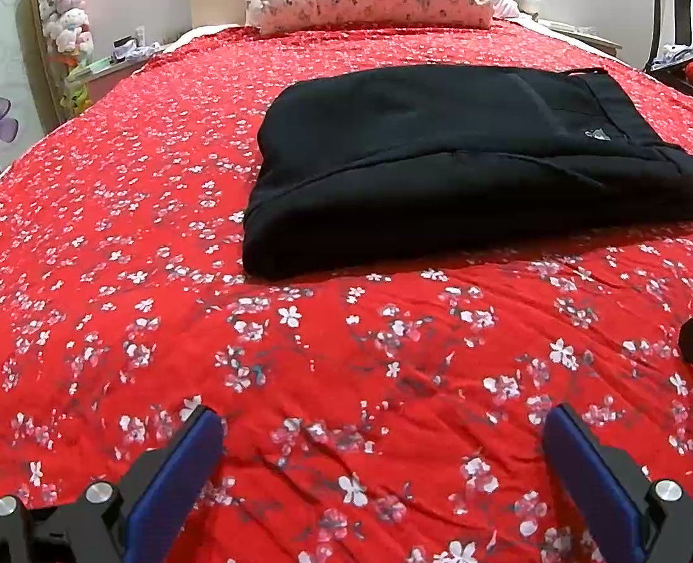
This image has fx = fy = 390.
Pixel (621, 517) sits 5 cm from the camera.
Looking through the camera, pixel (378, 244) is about 17 cm away.
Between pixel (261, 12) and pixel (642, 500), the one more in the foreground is pixel (642, 500).
